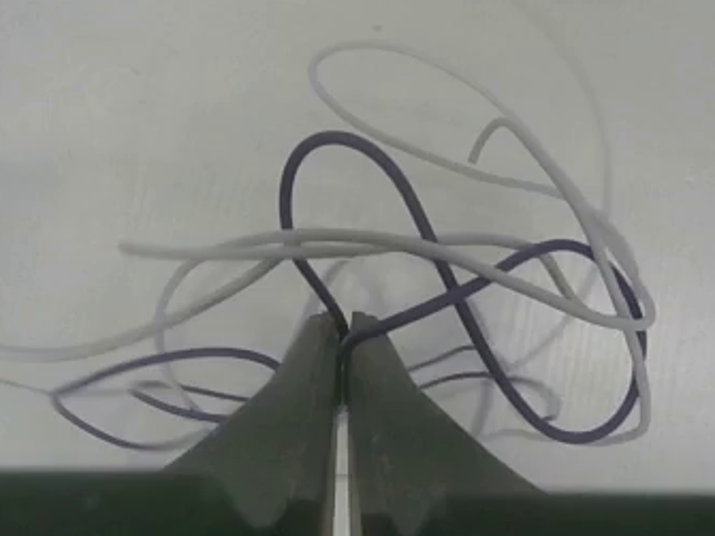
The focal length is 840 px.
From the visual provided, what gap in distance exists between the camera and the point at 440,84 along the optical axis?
1.051 ft

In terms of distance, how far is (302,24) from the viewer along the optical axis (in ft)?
1.073

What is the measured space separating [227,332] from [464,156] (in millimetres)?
114

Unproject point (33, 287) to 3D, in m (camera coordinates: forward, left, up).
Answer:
(0.336, 0.132, -0.008)

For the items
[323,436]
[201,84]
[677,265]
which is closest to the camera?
[323,436]

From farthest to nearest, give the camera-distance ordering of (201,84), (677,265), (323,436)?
(201,84)
(677,265)
(323,436)

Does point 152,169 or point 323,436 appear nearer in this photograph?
point 323,436

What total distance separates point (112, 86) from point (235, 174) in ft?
0.209

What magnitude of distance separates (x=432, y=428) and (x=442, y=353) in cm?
22.4

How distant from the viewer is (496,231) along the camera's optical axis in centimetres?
31.7

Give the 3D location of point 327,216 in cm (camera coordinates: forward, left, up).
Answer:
(32.4, 1.2, 2.0)

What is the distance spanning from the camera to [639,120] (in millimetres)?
312

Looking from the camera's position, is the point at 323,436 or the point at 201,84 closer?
the point at 323,436

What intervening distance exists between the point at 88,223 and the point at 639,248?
215 millimetres

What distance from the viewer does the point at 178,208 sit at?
1.084 feet

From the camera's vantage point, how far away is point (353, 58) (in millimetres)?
324

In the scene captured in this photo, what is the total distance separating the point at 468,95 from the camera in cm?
31.9

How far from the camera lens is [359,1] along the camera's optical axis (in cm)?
32.5

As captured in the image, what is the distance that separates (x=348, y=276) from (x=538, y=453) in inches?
3.83

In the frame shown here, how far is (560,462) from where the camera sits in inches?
12.28

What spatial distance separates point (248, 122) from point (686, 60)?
168 mm

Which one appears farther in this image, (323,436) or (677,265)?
(677,265)

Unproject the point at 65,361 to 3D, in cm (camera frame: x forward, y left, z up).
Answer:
(33.4, 11.8, -3.8)
